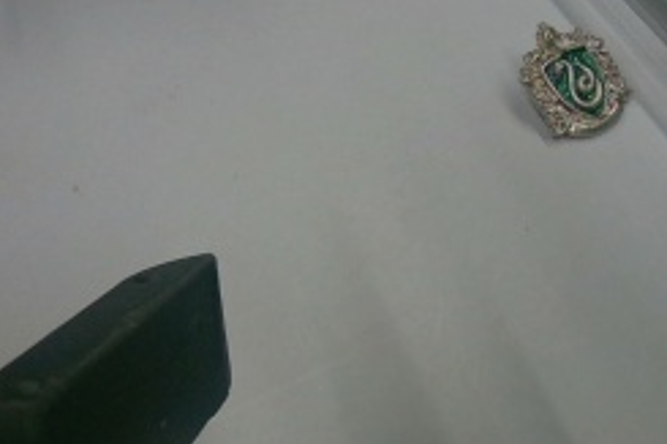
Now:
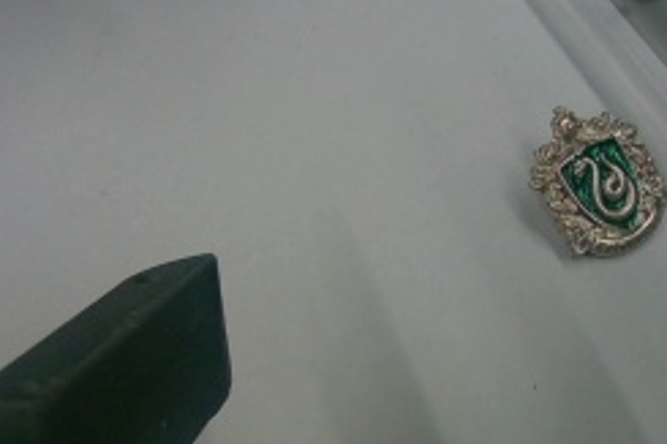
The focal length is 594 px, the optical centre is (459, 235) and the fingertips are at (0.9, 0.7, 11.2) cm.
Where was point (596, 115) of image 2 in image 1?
[571, 30]
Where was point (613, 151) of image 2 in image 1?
[585, 56]
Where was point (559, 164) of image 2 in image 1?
[542, 65]
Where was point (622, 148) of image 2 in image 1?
[591, 55]
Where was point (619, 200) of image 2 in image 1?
[589, 93]
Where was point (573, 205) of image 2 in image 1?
[553, 96]
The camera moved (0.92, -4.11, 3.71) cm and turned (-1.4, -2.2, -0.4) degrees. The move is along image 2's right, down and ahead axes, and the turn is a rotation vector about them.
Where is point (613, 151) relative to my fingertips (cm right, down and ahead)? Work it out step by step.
Match in image 1: (585, 56)
Lens distortion: small
Corrected for the turn = (585, 56) rotated by (1.4, 2.2, 0.4) degrees = (611, 39)
Parallax in y = 39 - 151 = -112 px
Pixels from centre = 39 - 235 = -196 px
Depth = (focal length * move down - pixels from centre * move ahead) / parallax = (594 * (-4.11) - (-196) * 3.71) / (-112) = (-2441.34 - (-727.16)) / (-112) = -1714.18 / (-112) = 15.3 cm
Right of the camera = (x - centre x) * depth / focal length = (613 - 459) * 15.3 / 594 = 4.0 cm
Down from the camera = (y - centre y) * depth / focal length = (151 - 235) * 15.3 / 594 = -2.2 cm
From the fingertips = (right, down, depth) - fingertips = (4.0, -2.2, 15.3) - (0.9, 0.7, 11.2) = (3.1, -2.9, 4.1) cm
Would closing now pinch that exact spot? no
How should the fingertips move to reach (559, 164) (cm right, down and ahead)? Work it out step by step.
Match in image 1: (542, 65)
Lens distortion: small
Corrected for the turn = (542, 65) rotated by (1.4, 2.2, 0.4) degrees = (567, 49)
Parallax in y = 49 - 164 = -115 px
Pixels from centre = 49 - 235 = -186 px
Depth = (focal length * move down - pixels from centre * move ahead) / parallax = (594 * (-4.11) - (-186) * 3.71) / (-115) = (-2441.34 - (-690.06)) / (-115) = -1751.28 / (-115) = 15.2 cm
Right of the camera = (x - centre x) * depth / focal length = (559 - 459) * 15.2 / 594 = 2.6 cm
Down from the camera = (y - centre y) * depth / focal length = (164 - 235) * 15.2 / 594 = -1.8 cm
From the fingertips = (right, down, depth) - fingertips = (2.6, -1.8, 15.2) - (0.9, 0.7, 11.2) = (1.7, -2.5, 4.0) cm
Would closing now pinch that exact spot? no
